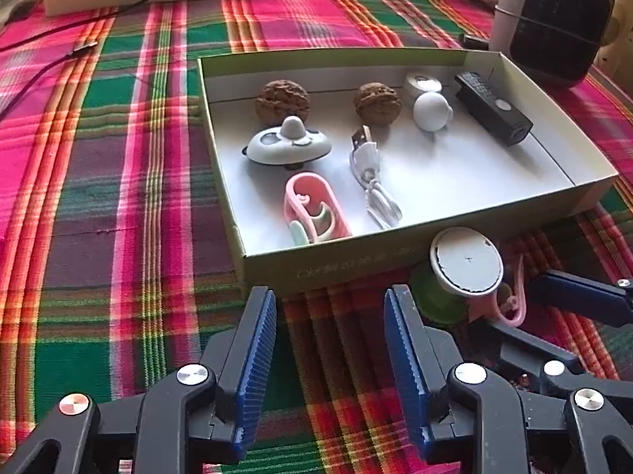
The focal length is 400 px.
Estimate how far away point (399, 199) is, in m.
0.217
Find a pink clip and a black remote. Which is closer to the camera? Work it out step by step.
Pink clip: pixel (308, 191), depth ~ 19.3 cm
Black remote: pixel (500, 117), depth ~ 25.7 cm
Compare the depths: 19.3 < 25.7
Closer: pink clip
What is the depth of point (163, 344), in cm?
14.6
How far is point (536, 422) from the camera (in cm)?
6.5
